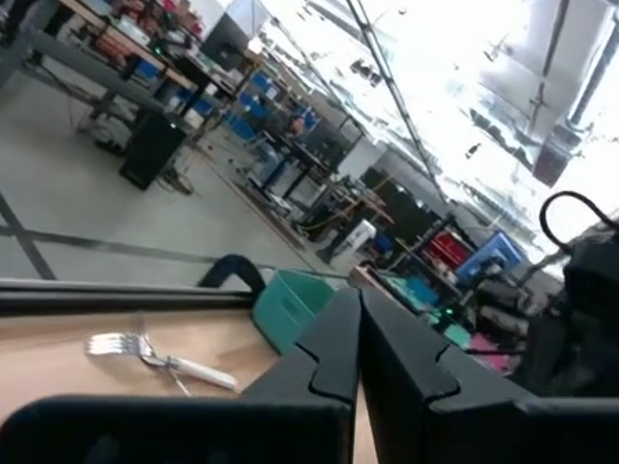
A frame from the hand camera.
From the camera, how far is the point at (101, 212)?

2.72 m

Please report the distance between the lens and the point at (321, 333).

0.08 m

For the point at (493, 81) and the point at (378, 315), which is farther from the camera?

the point at (493, 81)

What's the range from the camera to the point at (144, 112)?

3.75 m

Which one is closer to the lens, the point at (79, 218) or the point at (406, 89), in this image?

the point at (79, 218)

Calculate the distance from the point at (378, 315) to the point at (79, 218).

2.72 m

